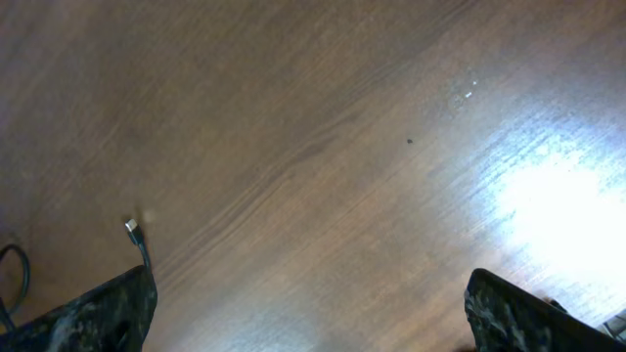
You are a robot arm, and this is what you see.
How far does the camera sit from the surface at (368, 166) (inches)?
Approx. 13.8 in.
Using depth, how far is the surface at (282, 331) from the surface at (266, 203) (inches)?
Approx. 6.8 in.
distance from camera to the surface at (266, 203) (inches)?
Approx. 14.5 in.
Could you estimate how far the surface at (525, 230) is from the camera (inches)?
Approx. 14.0 in.
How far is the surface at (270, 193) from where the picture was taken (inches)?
Approx. 14.4 in.
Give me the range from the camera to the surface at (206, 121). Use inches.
Approx. 13.8 in.
